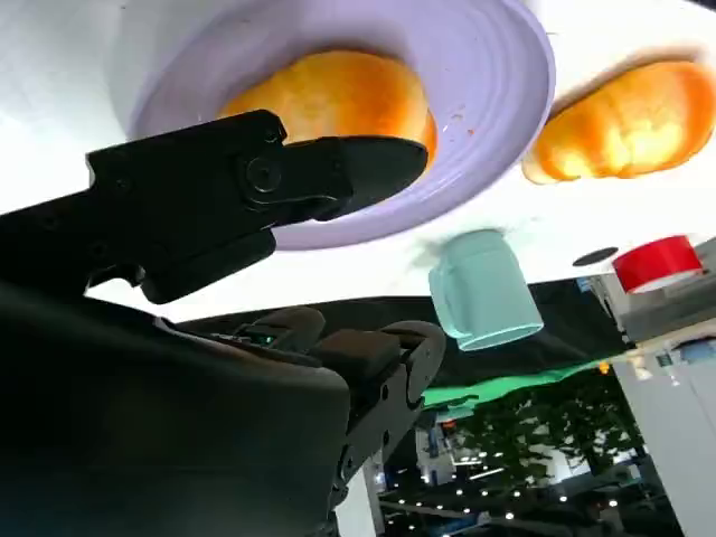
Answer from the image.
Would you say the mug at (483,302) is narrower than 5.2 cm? no
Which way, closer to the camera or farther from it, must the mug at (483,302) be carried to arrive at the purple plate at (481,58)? closer
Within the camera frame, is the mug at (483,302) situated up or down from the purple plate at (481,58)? down
